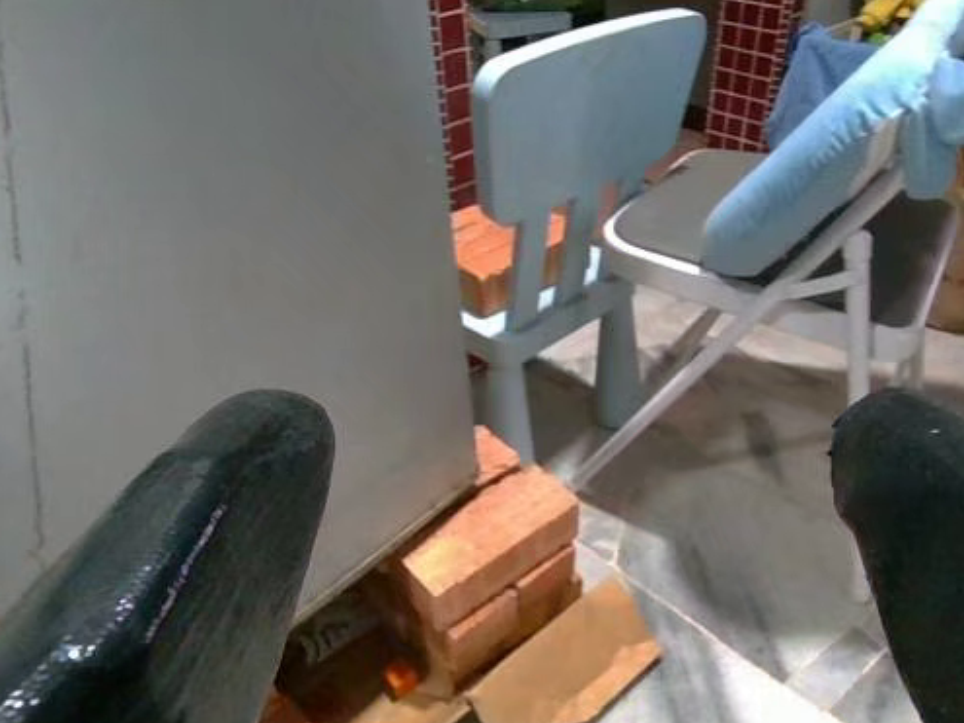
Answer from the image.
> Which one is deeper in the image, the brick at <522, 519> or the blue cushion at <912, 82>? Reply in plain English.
Comparing the brick at <522, 519> and the blue cushion at <912, 82>, the more distant object is the brick.
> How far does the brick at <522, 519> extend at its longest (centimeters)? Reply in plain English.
The physical length of the brick at <522, 519> comes to roughly 21.2 centimeters.
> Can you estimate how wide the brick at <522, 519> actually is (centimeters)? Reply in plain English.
Width-wise, the brick at <522, 519> comes in at 10.1 centimeters.
